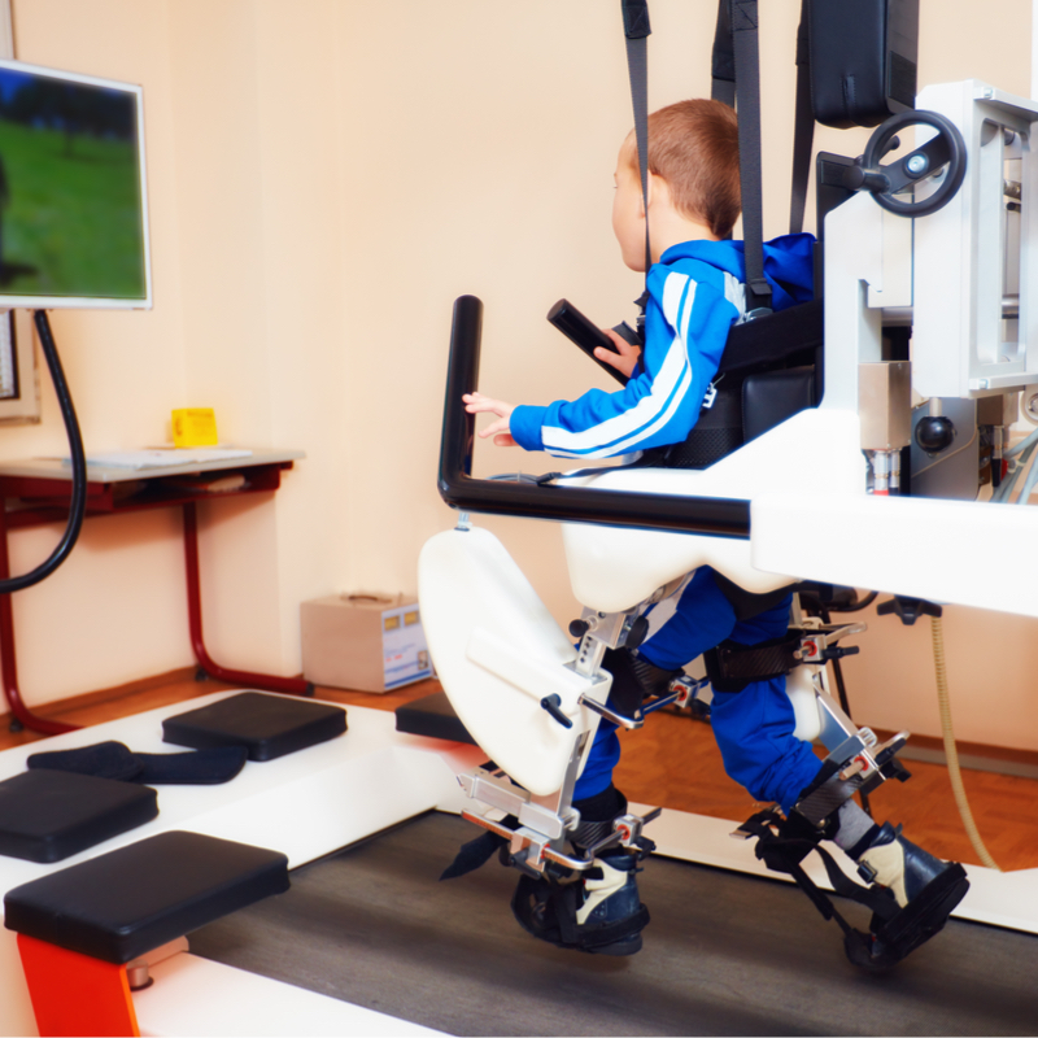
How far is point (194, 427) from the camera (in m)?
3.60
